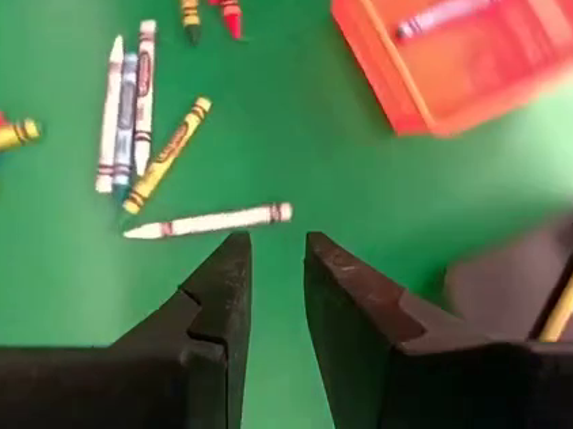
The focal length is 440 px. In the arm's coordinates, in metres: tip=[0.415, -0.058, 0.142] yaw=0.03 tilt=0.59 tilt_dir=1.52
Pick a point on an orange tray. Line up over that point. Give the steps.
Orange tray: pixel (492, 22)
Going straight down, the gripper lands at: (247, 272)
Offset right in the picture ≈ 0.163 m
Offset up in the picture ≈ 0.162 m
Picture right, in the arm's axes = (cos(yaw), sin(yaw)) = (cos(0.03), sin(0.03)) = (1.000, 0.030)
Picture up, in the arm's axes = (-sin(yaw), cos(yaw)) = (-0.030, 1.000)
Move = offset right · picture right + offset up · picture up = 0.163 · (1.000, 0.030) + 0.162 · (-0.030, 1.000) = (0.158, 0.167) m
Target = tip + move = (0.415, -0.058) + (0.158, 0.167) = (0.573, 0.109) m
Distance to move = √(0.158² + 0.167²) = 0.230 m
Lined up before moving (within 0.02 m)? 0.230 ≥ 0.02, so no
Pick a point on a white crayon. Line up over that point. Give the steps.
White crayon: pixel (207, 223)
Going straight down, the gripper lands at: (247, 272)
Offset right in the picture ≈ -0.022 m
Offset up in the picture ≈ 0.027 m
Picture right, in the arm's axes = (cos(yaw), sin(yaw)) = (cos(0.03), sin(0.03)) = (1.000, 0.030)
Picture up, in the arm's axes = (-sin(yaw), cos(yaw)) = (-0.030, 1.000)
Move = offset right · picture right + offset up · picture up = -0.022 · (1.000, 0.030) + 0.027 · (-0.030, 1.000) = (-0.023, 0.026) m
Target = tip + move = (0.415, -0.058) + (-0.023, 0.026) = (0.392, -0.032) m
Distance to move = √((-0.023)² + 0.026²) = 0.035 m
Lined up before moving (within 0.02 m)? 0.035 ≥ 0.02, so no
